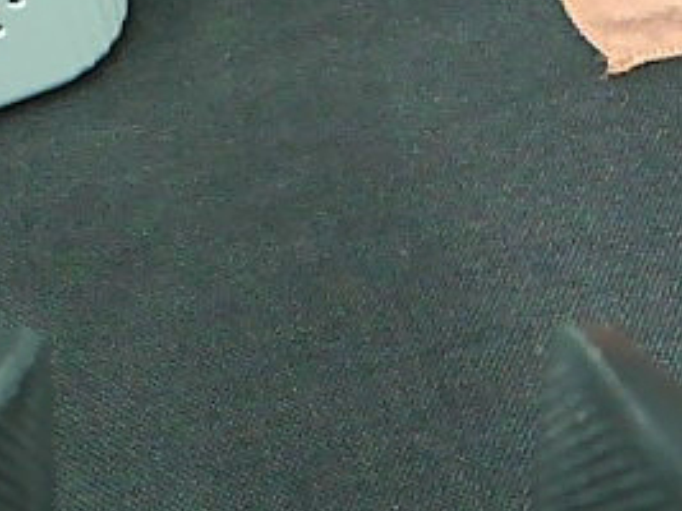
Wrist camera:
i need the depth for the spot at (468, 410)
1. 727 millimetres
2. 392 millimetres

2

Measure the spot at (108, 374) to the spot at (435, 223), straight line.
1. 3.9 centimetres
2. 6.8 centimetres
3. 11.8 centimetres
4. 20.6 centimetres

3

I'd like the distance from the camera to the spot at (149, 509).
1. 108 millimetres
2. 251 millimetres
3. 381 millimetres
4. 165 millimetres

3

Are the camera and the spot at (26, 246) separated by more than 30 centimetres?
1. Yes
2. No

1

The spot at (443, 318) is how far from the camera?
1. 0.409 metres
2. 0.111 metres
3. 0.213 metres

1

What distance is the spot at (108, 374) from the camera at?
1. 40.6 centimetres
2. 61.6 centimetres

1

